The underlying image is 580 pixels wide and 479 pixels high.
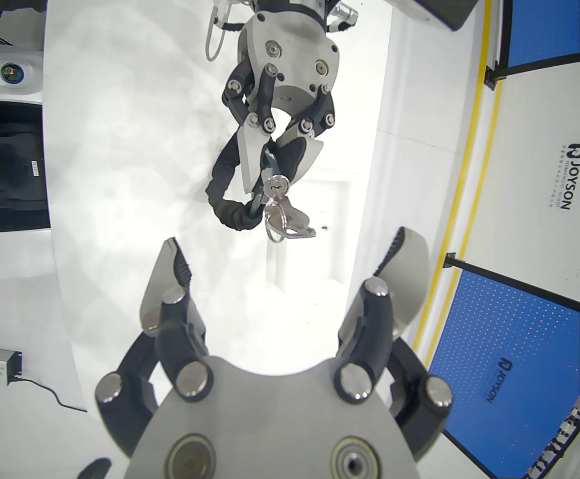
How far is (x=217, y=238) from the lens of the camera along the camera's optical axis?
1.368ft

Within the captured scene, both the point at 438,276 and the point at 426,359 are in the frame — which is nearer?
the point at 438,276

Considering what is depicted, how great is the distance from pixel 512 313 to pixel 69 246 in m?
2.375

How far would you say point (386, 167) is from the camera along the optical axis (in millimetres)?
1312

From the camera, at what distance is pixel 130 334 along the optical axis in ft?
1.288

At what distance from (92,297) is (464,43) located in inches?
92.79

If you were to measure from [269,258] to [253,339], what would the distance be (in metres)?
0.198

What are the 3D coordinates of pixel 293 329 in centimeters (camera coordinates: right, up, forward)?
(2.8, -24.4, 54.1)

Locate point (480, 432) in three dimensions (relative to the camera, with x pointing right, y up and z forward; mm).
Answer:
(1636, -1641, 1528)

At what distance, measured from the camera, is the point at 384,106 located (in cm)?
119.6

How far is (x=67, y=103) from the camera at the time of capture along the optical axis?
11.14 inches

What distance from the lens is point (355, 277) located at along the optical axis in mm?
1446

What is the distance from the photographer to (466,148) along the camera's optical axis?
62.65 inches

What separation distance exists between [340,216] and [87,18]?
20.83 inches

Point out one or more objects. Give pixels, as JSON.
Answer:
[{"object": "black sleeved cable", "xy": [218, 192]}]

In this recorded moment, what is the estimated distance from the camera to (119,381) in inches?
2.67

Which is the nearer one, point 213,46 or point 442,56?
point 213,46

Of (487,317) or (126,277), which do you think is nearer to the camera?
(126,277)
